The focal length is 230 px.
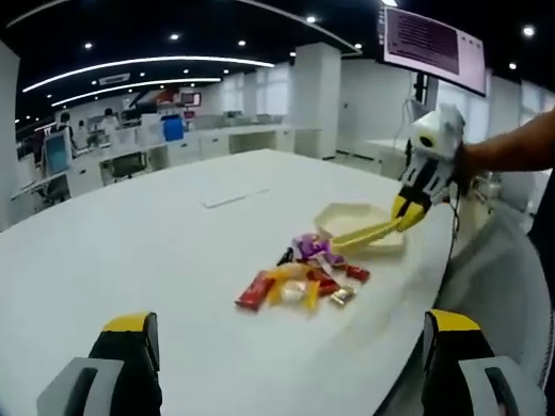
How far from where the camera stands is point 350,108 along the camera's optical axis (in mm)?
4706

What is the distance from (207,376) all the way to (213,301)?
4.94 inches

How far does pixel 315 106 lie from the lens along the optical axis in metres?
4.245

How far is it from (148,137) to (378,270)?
8.387ft

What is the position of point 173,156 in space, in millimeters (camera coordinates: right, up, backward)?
(-1136, 571, -2234)

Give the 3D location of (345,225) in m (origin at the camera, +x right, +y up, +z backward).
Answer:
(0.161, -0.041, -0.520)

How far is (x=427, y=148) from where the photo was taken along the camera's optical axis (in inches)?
10.61

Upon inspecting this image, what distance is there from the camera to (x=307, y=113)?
14.543ft

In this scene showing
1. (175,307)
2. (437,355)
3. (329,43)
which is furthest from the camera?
(329,43)

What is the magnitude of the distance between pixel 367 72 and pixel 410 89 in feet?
3.702

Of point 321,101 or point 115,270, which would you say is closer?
point 115,270

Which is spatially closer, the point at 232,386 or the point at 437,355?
the point at 437,355

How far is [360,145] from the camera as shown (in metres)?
4.813

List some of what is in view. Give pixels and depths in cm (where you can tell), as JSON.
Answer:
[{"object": "white table", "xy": [143, 254], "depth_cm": 40.8}, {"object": "cream rectangular container", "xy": [365, 220], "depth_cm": 54.7}, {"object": "grey mesh office chair", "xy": [511, 286]}, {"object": "white sheet", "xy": [228, 197], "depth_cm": 68.1}]

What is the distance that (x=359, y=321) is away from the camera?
271 mm

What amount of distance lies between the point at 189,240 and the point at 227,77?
726.3 cm

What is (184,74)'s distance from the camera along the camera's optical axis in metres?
5.558

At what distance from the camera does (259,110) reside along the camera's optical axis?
19.726ft
